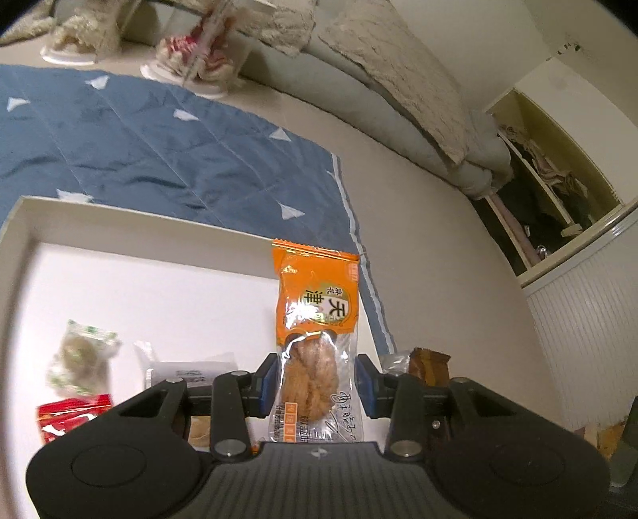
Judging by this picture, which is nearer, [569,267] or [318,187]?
[318,187]

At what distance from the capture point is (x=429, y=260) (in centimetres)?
61.6

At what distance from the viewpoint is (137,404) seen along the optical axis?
0.241 feet

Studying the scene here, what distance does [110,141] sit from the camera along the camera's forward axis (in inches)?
9.83

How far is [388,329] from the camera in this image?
0.404 meters

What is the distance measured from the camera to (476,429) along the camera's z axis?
61mm

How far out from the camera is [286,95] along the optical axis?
2.163 ft

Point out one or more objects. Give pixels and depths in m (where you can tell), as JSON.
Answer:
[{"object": "white rectangular tray", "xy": [24, 211]}, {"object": "orange snack packet", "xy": [314, 315], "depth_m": 0.148}]

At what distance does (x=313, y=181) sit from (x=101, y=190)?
319 mm

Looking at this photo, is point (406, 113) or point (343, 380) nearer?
point (343, 380)

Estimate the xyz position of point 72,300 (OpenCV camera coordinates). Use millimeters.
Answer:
(-189, 7, 172)

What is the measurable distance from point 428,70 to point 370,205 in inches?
27.49

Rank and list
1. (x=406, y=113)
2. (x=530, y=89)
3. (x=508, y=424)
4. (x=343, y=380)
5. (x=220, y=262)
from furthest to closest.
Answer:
(x=530, y=89) > (x=406, y=113) > (x=220, y=262) > (x=343, y=380) > (x=508, y=424)

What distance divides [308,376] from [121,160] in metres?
0.303

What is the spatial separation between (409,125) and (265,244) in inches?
33.29

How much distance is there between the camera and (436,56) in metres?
0.900

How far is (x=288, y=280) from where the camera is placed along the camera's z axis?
154 mm

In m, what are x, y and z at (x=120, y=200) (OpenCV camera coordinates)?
(-0.196, -0.090, 0.238)
